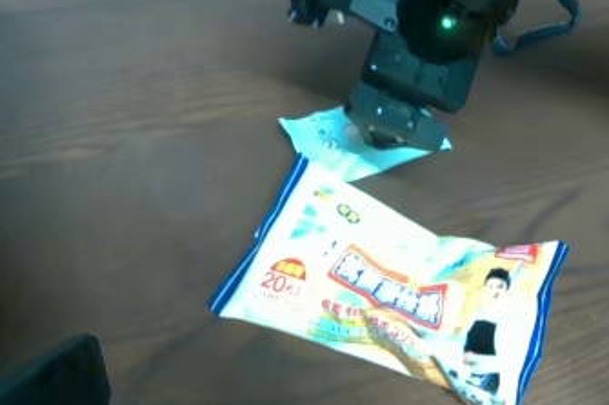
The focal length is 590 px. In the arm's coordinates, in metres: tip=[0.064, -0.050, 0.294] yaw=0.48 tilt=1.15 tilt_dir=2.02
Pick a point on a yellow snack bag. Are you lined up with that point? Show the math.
Yellow snack bag: pixel (420, 302)
Going straight down, the gripper lands: below the image
Offset right in the image ≈ 0.044 m
Offset up in the image ≈ 0.153 m
Image right, in the arm's axes = (cos(yaw), sin(yaw)) = (cos(0.48), sin(0.48)) = (0.887, 0.462)
Image up, in the arm's axes = (-sin(yaw), cos(yaw)) = (-0.462, 0.887)
Move = offset right × image right + offset up × image up = 0.044 × (0.887, 0.462) + 0.153 × (-0.462, 0.887) = (-0.032, 0.156) m
Goal = tip + move = (0.064, -0.050) + (-0.032, 0.156) = (0.032, 0.106) m
Distance to move = √((-0.032)² + 0.156²) = 0.159 m
Lined up (within 0.02 m)? 0.159 ≥ 0.02, so no
